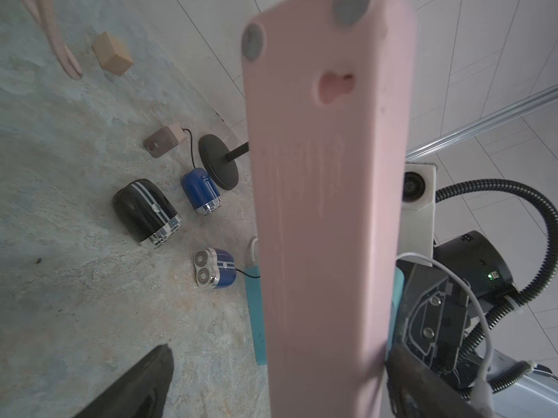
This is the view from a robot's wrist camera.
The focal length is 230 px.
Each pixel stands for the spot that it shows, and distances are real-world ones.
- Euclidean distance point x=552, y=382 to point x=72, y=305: 485 mm
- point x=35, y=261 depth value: 170 mm
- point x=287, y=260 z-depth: 75 mm
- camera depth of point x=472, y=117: 799 mm
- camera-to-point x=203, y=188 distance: 358 mm
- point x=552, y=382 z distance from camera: 252 mm
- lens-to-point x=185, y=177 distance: 352 mm
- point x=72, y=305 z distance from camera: 180 mm
